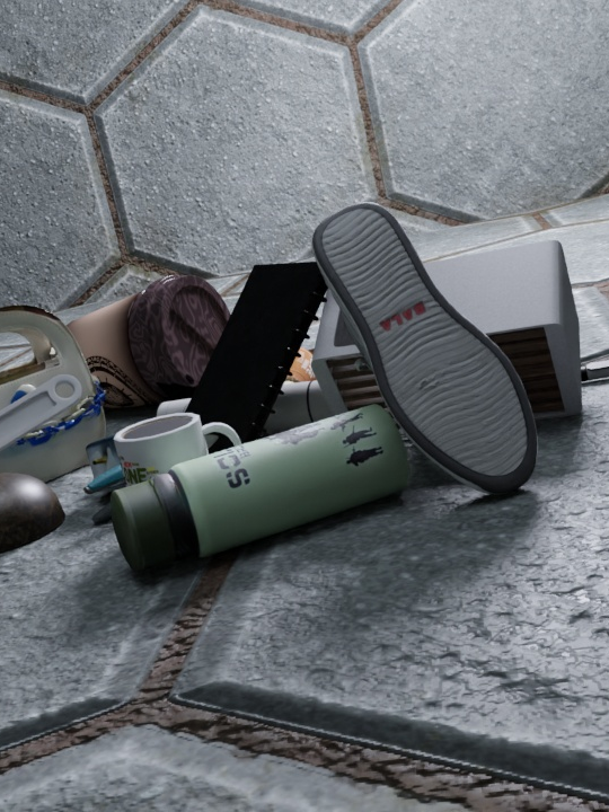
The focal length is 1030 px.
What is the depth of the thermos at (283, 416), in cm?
112.6
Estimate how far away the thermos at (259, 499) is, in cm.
81.8
